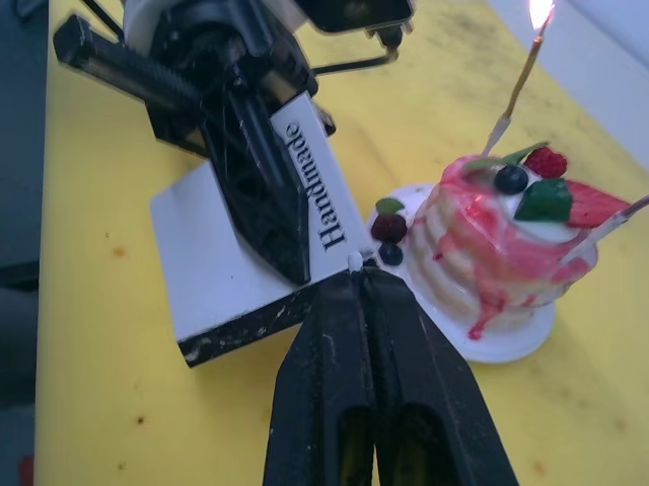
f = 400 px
[request] I'm checking: the match @ (x=353, y=261) further than 0.2 m from the camera? Return JSON.
[reply] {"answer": false}
[request] I'm checking: point (x=370, y=252) further than 0.05 m from the camera? Return JSON.
[reply] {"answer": true}
[request] I'm checking: point (x=66, y=227) further than 0.35 m from the camera? Return JSON.
[reply] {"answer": false}
[request] I'm checking: point (x=263, y=29) further than 0.19 m from the camera? Return JSON.
[reply] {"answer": false}
[request] I'm checking: point (x=554, y=331) further than 0.1 m from the camera? Return JSON.
[reply] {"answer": true}
[request] I'm checking: point (x=555, y=332) further than 0.47 m from the camera? Return JSON.
[reply] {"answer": false}
[request] How far does point (x=247, y=260) lie from the point of view of this shot in meters? Return JSON.
[reply] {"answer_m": 0.132}
